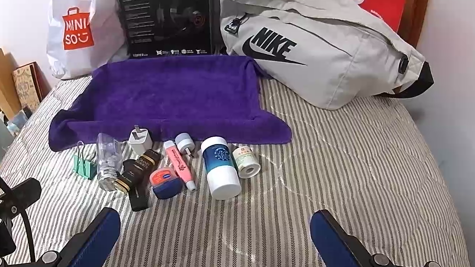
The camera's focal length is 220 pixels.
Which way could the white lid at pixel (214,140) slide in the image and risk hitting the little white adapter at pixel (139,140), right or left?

Left.

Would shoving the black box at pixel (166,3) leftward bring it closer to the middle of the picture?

No.

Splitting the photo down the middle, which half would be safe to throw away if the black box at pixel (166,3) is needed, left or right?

Right.

